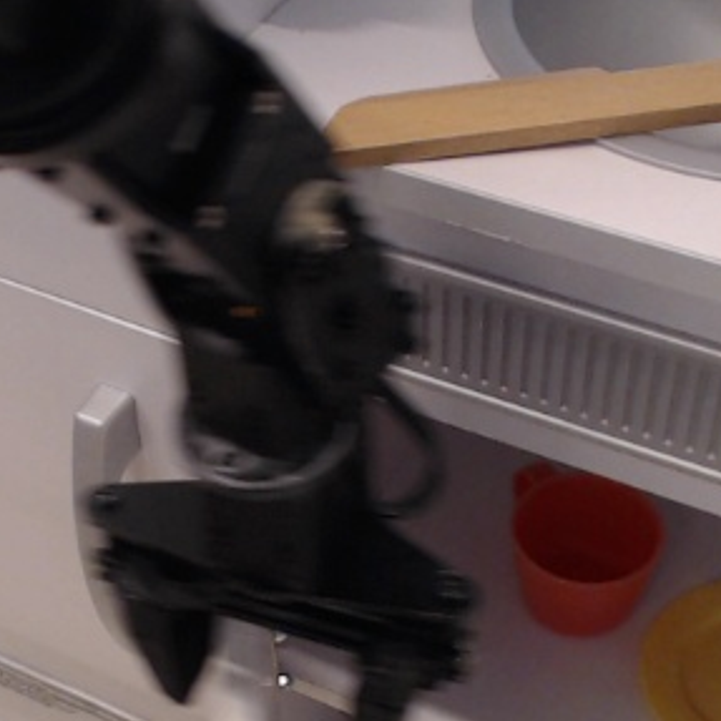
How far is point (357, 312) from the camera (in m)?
0.322
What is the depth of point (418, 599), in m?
0.372
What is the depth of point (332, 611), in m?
0.393
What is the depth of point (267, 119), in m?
0.258
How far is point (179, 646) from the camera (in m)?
0.420
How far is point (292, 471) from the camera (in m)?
0.341
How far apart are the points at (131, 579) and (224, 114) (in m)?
0.167
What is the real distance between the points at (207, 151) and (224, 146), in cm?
0.3
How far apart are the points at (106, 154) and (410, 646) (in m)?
0.190
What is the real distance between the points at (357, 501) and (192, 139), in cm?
15.8
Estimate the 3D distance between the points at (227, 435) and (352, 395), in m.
0.031
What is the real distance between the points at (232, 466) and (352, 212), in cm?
7.0
